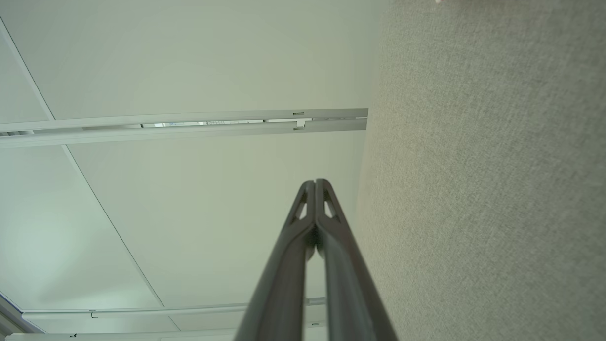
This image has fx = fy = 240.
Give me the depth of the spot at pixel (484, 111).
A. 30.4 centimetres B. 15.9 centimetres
B.
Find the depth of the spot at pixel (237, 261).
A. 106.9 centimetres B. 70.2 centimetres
A.
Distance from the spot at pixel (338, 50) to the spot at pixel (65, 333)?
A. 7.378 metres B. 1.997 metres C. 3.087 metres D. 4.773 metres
B.
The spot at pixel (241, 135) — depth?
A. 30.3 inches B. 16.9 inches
A.
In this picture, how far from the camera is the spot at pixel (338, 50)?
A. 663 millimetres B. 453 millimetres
A.
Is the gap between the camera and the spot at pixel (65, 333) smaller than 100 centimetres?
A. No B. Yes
A.
